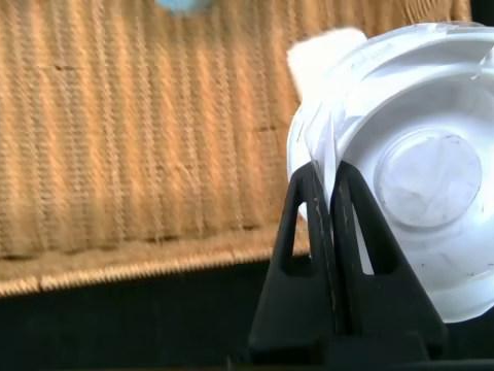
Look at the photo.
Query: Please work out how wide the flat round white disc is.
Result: About 0.044 meters
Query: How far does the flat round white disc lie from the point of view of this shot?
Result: About 0.136 meters
